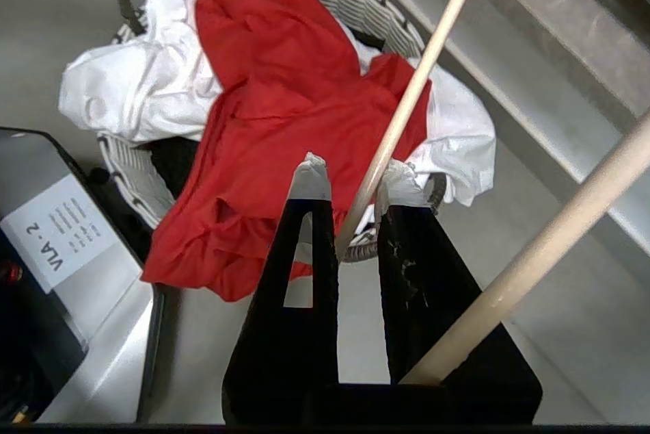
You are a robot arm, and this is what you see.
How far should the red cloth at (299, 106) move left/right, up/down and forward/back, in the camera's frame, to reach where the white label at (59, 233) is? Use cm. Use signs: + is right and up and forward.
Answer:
[-28.0, -12.4, +10.8]
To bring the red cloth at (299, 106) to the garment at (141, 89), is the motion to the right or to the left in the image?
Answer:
left
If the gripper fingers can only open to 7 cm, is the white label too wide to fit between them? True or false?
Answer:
True
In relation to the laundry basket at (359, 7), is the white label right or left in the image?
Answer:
left
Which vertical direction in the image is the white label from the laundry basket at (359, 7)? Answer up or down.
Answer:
down
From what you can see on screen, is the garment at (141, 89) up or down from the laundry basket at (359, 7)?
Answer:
down
